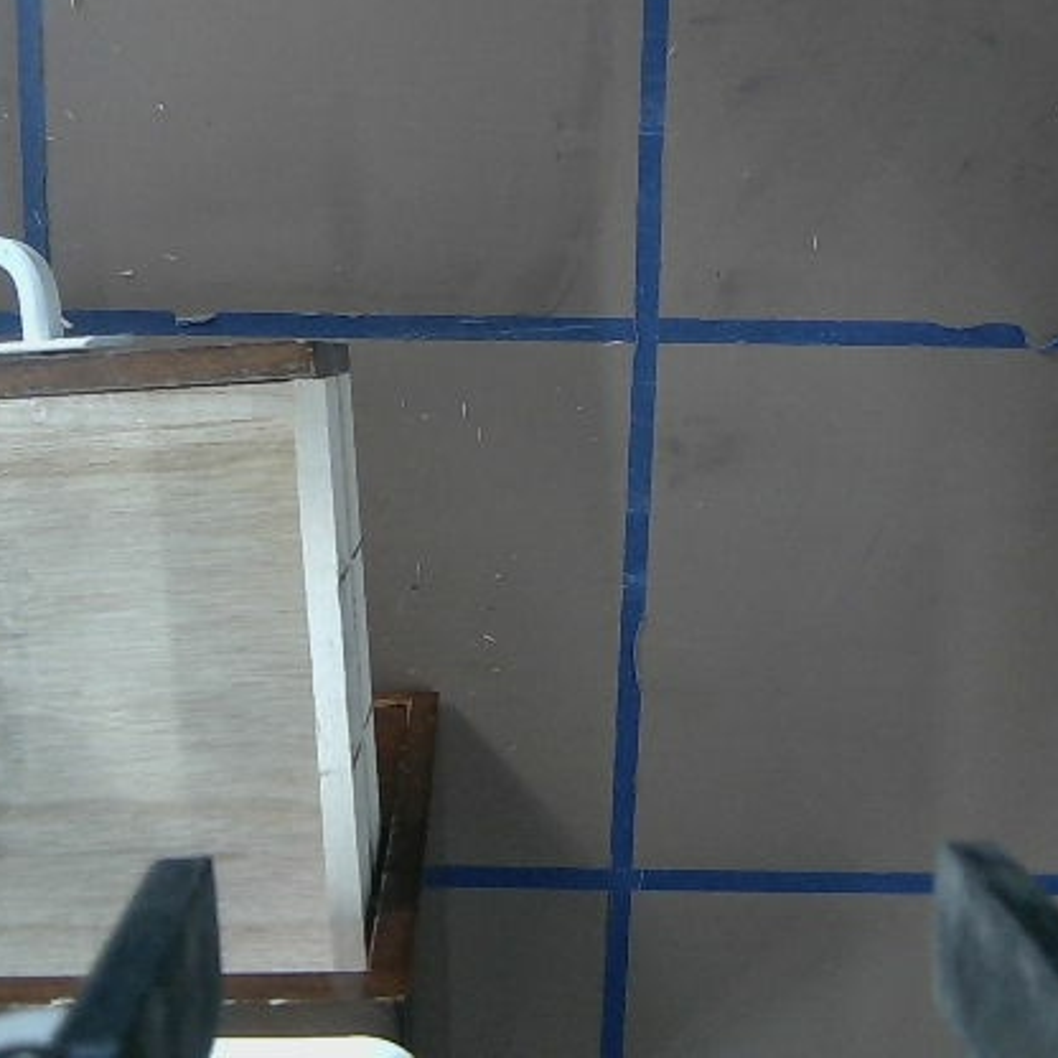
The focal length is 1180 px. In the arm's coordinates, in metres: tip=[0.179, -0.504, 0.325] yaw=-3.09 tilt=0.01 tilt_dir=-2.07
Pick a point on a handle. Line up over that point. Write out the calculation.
Handle: pixel (26, 268)
Going straight down, the gripper lands at: (513, 513)
Offset right in the image ≈ -0.133 m
Offset up in the image ≈ 0.095 m
Image right, in the arm's axes = (cos(yaw), sin(yaw)) = (cos(-3.09), sin(-3.09)) = (-0.999, -0.052)
Image up, in the arm's axes = (-sin(yaw), cos(yaw)) = (0.052, -0.999)
Move = offset right * image right + offset up * image up = -0.133 * (-0.999, -0.052) + 0.095 * (0.052, -0.999) = (0.138, -0.088) m
Target = tip + move = (0.179, -0.504) + (0.138, -0.088) = (0.317, -0.592) m
Length of the move = sqrt(0.138^2 + (-0.088)^2) = 0.164 m
Lined up before the move (within 0.02 m)? 0.164 >= 0.02, so no
